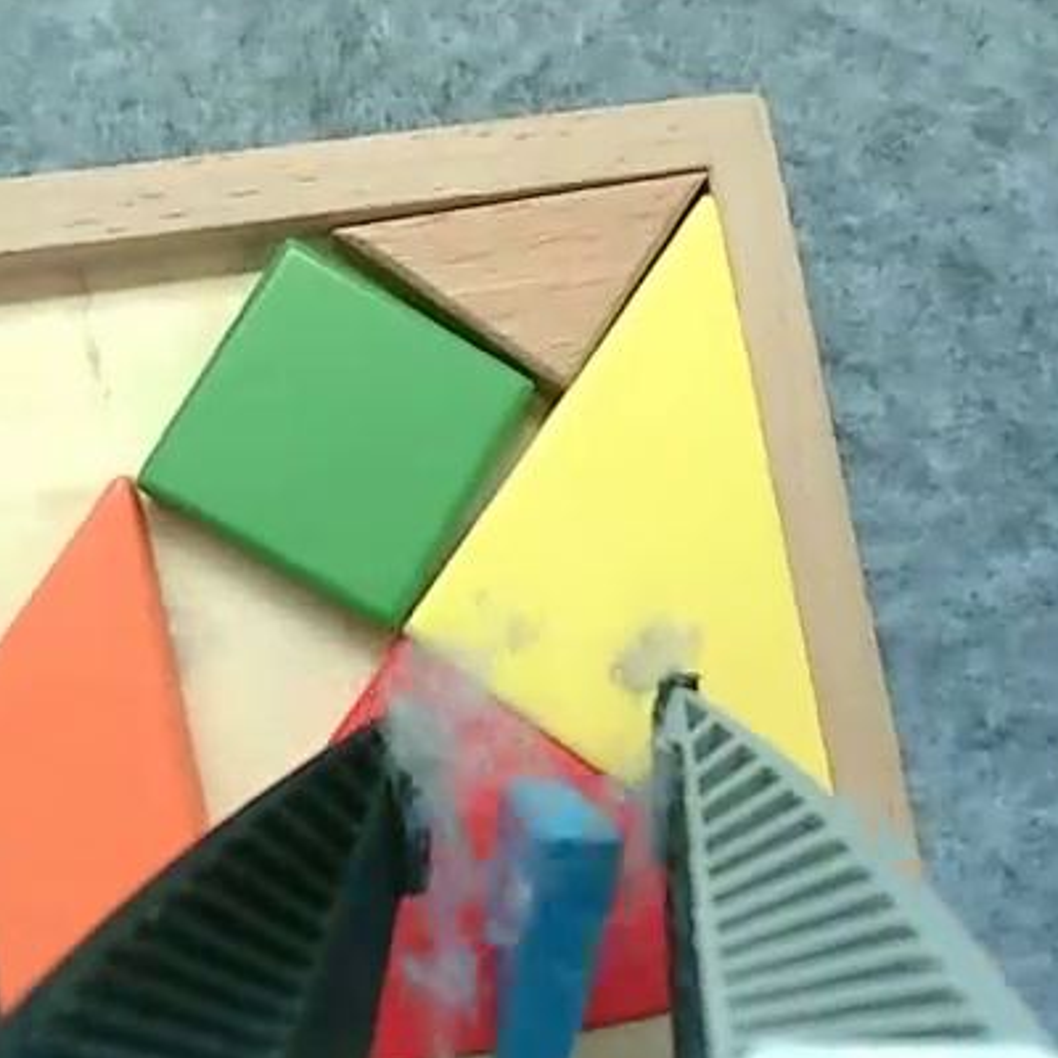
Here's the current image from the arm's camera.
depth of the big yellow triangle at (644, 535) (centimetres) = 14.6
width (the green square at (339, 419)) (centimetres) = 3.6
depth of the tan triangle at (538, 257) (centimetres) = 14.9
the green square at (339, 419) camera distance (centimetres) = 14.3
